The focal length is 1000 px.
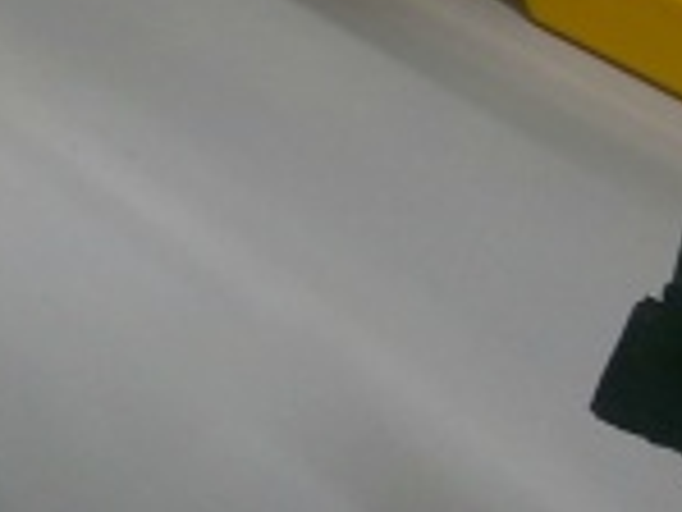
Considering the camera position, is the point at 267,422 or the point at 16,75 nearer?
the point at 267,422

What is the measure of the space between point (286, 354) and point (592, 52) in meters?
0.143

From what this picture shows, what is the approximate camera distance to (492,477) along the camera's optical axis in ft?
0.571

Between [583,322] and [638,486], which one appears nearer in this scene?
[638,486]

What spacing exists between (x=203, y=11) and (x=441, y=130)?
66 mm

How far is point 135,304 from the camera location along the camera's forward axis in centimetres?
17.7

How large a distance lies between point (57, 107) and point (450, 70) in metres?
0.100

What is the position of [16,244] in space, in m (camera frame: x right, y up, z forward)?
(-0.061, 0.002, 0.179)

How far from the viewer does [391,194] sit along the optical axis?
0.217 meters

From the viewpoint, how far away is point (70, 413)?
0.158 meters

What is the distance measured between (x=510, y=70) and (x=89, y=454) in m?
0.156

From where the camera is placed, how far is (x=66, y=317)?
0.562ft

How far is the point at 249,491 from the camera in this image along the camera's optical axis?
0.520ft

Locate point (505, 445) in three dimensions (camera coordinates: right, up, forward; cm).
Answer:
(2.6, -3.2, 17.9)

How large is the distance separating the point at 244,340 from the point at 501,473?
47mm

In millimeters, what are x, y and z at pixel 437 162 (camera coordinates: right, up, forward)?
(20, 21, 229)

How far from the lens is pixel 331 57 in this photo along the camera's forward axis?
247 millimetres

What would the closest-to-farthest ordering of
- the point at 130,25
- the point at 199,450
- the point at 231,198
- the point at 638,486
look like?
1. the point at 199,450
2. the point at 638,486
3. the point at 231,198
4. the point at 130,25

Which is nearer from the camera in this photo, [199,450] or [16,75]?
[199,450]

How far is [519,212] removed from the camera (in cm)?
22.4

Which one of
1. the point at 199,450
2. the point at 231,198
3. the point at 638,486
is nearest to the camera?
the point at 199,450

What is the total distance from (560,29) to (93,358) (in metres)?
0.168

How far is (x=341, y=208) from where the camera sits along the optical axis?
0.210 meters
